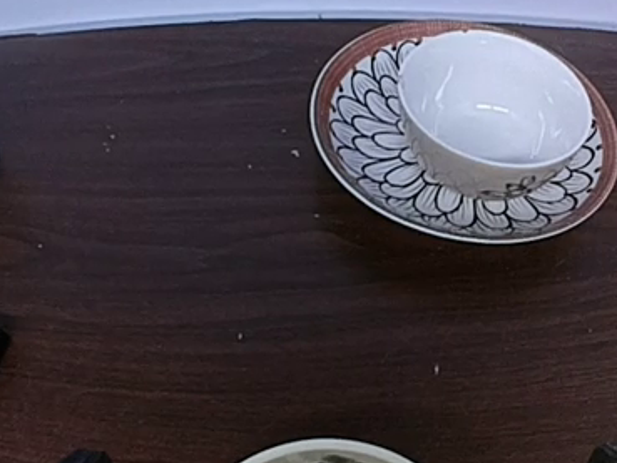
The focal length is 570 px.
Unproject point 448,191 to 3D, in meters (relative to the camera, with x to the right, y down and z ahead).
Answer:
(0.088, -0.025, 0.347)

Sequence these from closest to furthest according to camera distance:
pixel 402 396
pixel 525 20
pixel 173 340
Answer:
pixel 402 396, pixel 173 340, pixel 525 20

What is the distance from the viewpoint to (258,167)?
0.376m

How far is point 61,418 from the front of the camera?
10.97 inches

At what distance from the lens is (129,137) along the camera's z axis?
1.302 feet

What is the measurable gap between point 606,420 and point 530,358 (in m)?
0.056

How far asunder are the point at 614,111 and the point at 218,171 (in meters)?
0.310

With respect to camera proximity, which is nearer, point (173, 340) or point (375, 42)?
point (173, 340)

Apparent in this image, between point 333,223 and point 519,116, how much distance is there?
0.449 ft

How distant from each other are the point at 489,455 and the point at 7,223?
13.05 inches

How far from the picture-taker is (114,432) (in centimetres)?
27.5

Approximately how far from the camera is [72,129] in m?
0.403

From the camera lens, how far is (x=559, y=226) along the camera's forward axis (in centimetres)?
29.8

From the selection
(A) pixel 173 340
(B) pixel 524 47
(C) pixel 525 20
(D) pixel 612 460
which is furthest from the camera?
(C) pixel 525 20

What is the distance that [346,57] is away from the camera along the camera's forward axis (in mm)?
384

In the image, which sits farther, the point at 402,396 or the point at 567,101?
the point at 567,101

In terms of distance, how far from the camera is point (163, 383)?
0.291 metres

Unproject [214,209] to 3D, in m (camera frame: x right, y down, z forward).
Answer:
(-0.059, -0.013, 0.357)

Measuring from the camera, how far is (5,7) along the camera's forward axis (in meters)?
0.491

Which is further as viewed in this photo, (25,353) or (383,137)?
(383,137)

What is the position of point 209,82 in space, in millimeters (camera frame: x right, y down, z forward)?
(-78, -115, 429)

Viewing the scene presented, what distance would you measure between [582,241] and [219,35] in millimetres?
334

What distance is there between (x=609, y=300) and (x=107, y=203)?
324mm
